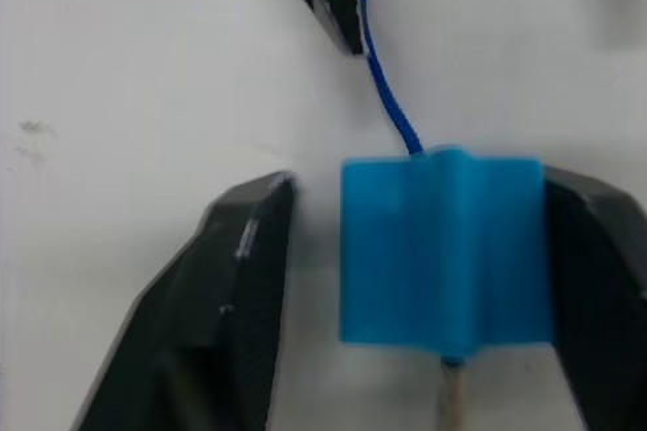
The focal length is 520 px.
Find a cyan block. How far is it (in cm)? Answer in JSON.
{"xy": [445, 269], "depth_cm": 7.8}
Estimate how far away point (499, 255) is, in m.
0.083
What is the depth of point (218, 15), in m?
0.111
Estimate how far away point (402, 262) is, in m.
0.085
